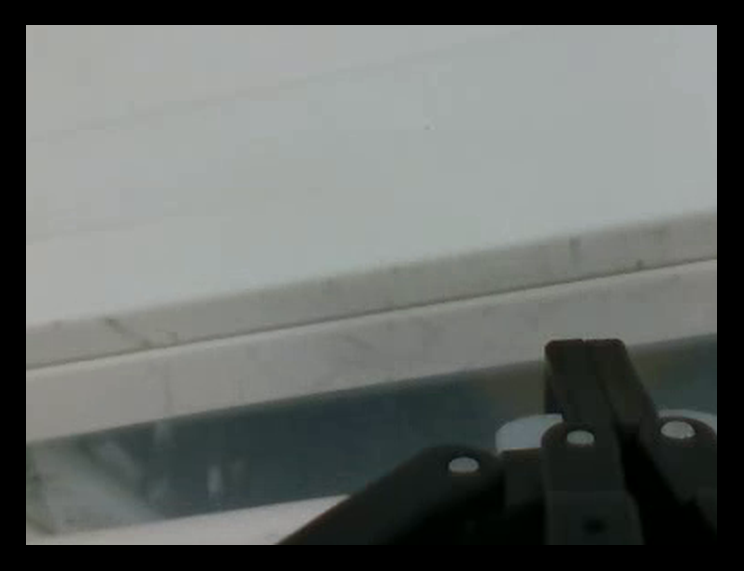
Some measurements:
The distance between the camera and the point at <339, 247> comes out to 22.9 centimeters.
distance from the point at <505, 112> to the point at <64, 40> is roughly 12.2 centimeters
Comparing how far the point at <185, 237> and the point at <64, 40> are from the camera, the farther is the point at <64, 40>.
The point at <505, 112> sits 23.7 centimeters from the camera.
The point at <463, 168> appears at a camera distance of 23.2 centimeters.
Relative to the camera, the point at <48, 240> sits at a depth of 25.1 centimeters.
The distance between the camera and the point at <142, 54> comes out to 27.6 centimeters.
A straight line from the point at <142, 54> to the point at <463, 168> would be 9.5 centimeters long.
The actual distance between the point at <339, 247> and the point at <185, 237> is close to 3.6 centimeters.
